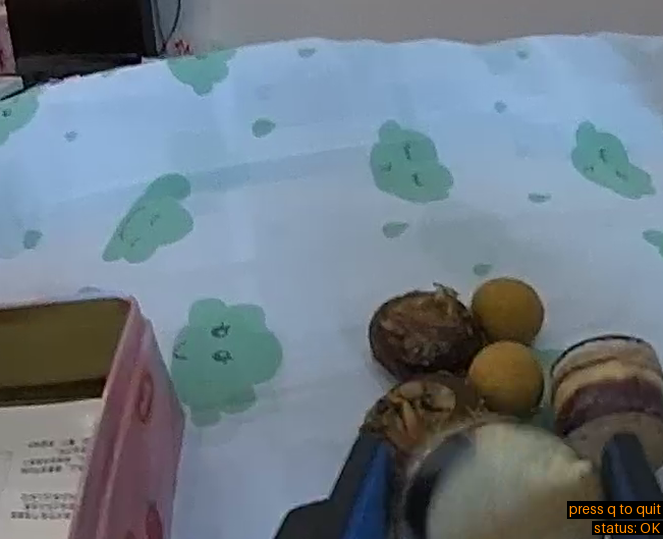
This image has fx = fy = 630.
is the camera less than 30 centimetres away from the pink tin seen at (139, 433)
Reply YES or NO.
YES
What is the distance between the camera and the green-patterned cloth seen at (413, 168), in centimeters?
Looks like 34.5 centimetres.
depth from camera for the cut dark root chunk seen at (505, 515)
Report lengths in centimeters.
9.9 centimetres.
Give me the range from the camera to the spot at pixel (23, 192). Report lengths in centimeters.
Roughly 33.7 centimetres from the viewpoint.
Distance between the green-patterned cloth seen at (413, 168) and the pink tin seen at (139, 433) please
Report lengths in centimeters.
Approximately 22.9 centimetres.
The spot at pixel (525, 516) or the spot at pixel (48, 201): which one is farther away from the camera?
the spot at pixel (48, 201)
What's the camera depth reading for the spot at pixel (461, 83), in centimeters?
Around 36.2 centimetres.
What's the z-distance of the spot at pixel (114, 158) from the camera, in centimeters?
Its depth is about 34.6 centimetres.
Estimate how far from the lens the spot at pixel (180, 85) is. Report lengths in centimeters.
I'd estimate 36.0 centimetres.
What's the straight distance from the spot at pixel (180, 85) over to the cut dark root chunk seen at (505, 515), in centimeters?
roughly 32.7 centimetres
